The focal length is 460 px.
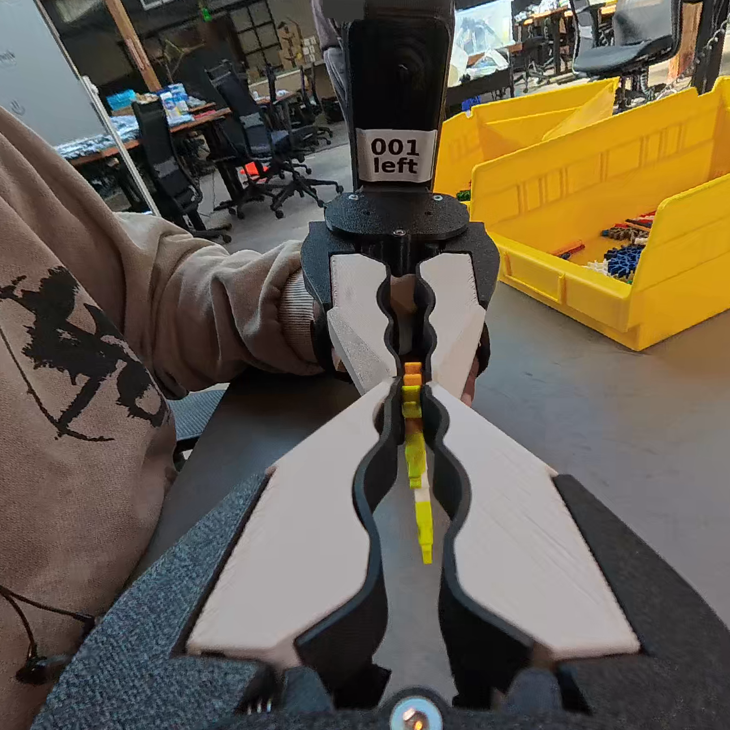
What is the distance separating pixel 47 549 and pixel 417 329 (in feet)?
0.715

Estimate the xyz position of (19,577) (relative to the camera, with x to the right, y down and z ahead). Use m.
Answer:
(-0.163, 0.103, 0.224)

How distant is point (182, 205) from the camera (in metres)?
3.673

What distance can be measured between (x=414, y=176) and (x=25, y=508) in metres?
0.260

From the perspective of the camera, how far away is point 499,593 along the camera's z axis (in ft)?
0.212

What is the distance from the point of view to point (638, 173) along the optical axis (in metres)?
0.464

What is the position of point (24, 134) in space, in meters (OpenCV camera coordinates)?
(-0.219, -0.145, 0.355)

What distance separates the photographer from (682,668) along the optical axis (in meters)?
0.051

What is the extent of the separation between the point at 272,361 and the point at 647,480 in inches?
10.88

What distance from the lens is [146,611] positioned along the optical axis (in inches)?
2.67

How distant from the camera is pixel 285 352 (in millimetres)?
369

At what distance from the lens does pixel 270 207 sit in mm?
4856

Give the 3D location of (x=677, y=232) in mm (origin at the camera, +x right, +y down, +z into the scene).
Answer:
(180, -74, 257)

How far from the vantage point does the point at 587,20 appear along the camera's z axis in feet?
11.805

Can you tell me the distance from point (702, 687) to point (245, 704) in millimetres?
59

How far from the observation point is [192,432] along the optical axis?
1.401 feet
